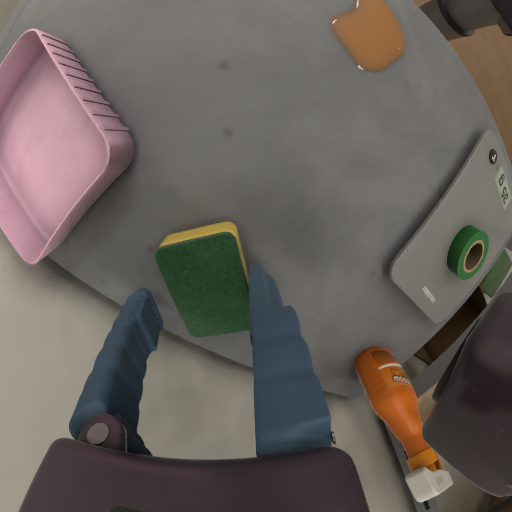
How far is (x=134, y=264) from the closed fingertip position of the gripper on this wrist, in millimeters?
114

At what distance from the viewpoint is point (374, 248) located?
0.706 ft

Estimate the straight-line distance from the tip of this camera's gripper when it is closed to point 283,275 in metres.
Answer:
0.041

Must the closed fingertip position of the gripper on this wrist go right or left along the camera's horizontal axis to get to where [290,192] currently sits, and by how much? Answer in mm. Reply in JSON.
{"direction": "right", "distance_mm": 31}

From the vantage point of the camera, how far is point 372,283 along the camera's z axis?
234 millimetres

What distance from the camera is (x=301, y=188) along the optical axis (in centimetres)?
18.5

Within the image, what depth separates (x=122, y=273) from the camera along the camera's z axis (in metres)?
0.209

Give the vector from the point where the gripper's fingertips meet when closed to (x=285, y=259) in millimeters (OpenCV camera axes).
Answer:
(30, -21, 21)

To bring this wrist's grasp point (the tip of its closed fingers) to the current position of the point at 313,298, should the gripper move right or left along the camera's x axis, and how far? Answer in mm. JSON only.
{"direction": "right", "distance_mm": 62}

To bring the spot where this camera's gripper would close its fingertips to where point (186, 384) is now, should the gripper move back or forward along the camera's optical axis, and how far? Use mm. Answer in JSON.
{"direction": "forward", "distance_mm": 27}

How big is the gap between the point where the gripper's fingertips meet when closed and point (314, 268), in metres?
0.066

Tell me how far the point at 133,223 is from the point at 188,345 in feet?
0.526

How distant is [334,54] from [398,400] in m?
0.350

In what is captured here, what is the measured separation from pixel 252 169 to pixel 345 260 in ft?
0.401

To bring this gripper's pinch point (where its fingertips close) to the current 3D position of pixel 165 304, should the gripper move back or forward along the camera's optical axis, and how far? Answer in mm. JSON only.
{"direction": "forward", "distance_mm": 36}

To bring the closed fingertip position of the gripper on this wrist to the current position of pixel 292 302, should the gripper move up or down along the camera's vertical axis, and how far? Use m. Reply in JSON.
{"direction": "down", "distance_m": 0.024}

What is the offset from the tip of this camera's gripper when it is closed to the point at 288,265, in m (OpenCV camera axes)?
(0.033, -0.015, 0.024)

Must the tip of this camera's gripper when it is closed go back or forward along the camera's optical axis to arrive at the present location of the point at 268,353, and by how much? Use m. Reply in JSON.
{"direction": "back", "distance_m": 0.107}

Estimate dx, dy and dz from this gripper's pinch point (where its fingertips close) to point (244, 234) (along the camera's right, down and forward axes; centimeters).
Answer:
(-0.7, -4.2, 0.8)

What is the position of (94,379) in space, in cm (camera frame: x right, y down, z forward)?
(-7.6, 5.8, 8.3)
